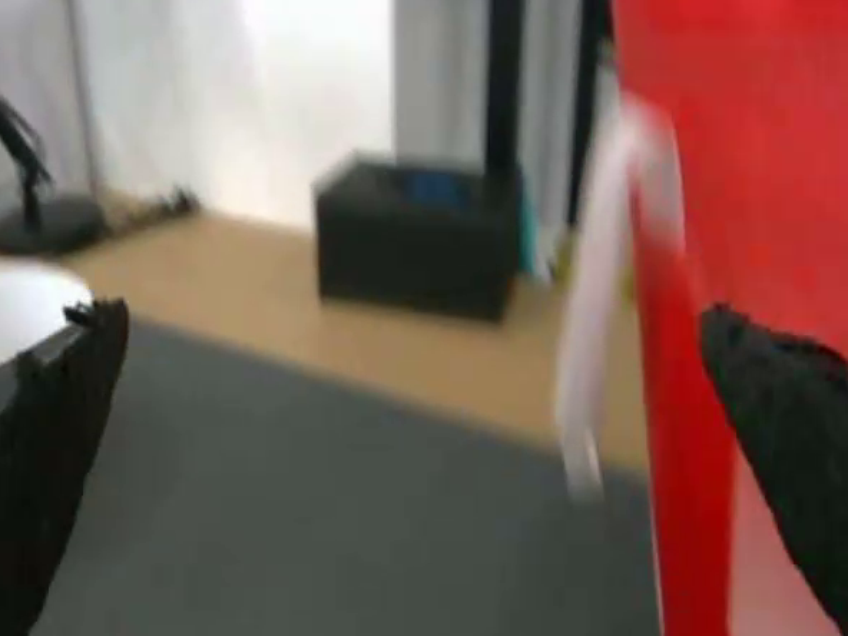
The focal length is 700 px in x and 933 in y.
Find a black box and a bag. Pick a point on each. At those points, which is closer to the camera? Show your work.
Black box: pixel (413, 235), depth ≈ 70.8 cm
Bag: pixel (818, 156), depth ≈ 15.0 cm
Comparison: 15.0 < 70.8
Closer to the camera: bag
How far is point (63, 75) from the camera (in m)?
1.061
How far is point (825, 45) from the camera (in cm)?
14.6
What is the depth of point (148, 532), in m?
0.488
